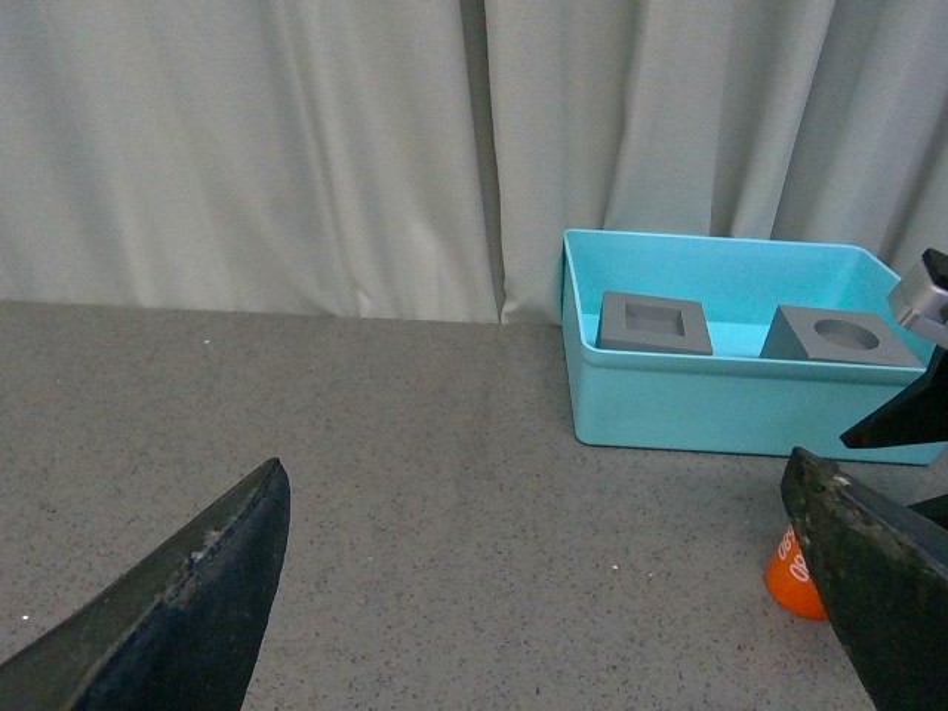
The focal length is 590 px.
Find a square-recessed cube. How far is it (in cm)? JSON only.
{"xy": [653, 325], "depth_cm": 52.2}
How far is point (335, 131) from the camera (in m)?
0.562
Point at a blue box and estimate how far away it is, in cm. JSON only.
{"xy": [729, 400], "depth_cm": 46.1}
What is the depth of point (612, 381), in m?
0.458
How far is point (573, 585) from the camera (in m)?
0.390
